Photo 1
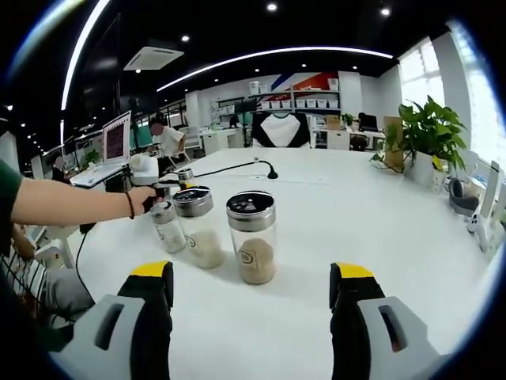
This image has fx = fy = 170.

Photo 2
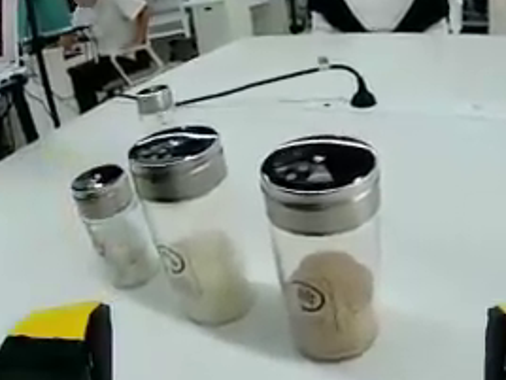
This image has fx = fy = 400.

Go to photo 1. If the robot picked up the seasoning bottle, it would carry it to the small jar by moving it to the right in the frame.
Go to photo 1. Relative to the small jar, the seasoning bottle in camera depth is farther.
